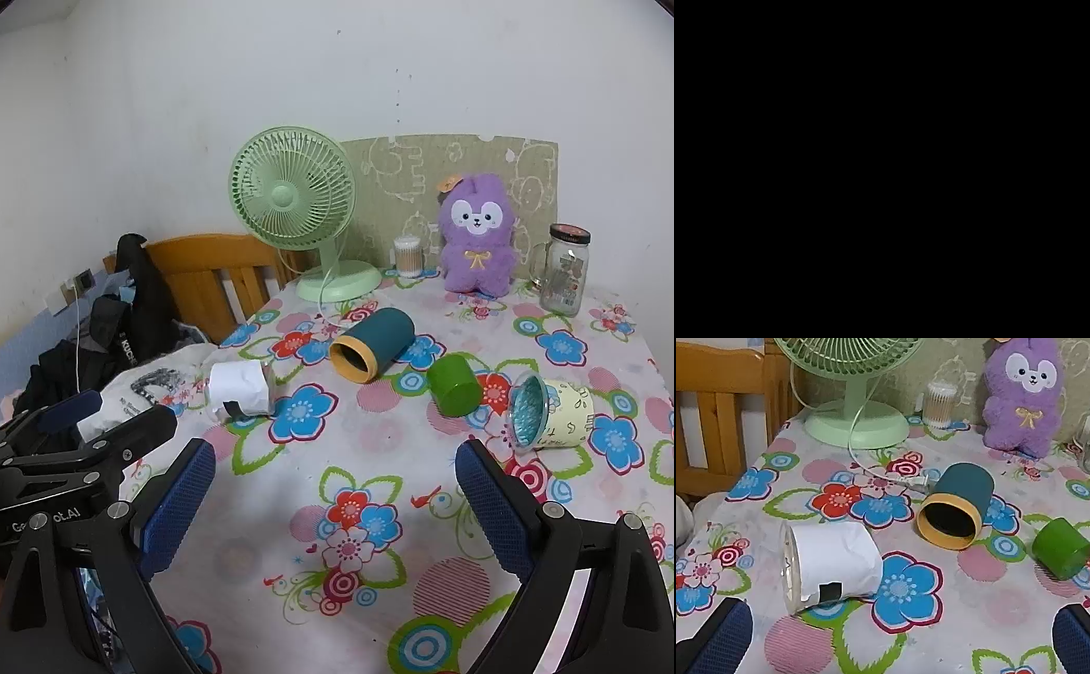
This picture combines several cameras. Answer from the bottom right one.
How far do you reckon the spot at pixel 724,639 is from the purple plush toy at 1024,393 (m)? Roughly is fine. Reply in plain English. That's roughly 0.56 meters.
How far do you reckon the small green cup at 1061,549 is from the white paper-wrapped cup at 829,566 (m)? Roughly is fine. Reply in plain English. That's roughly 0.22 meters.
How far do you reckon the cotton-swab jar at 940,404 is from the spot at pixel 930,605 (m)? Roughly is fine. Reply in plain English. That's roughly 0.41 meters.
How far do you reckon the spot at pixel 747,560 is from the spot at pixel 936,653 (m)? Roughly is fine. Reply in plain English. That's roughly 0.20 meters.
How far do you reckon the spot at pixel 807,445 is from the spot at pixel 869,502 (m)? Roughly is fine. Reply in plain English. That's roughly 0.17 meters.
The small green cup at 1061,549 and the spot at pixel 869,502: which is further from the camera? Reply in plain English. The spot at pixel 869,502 is further.
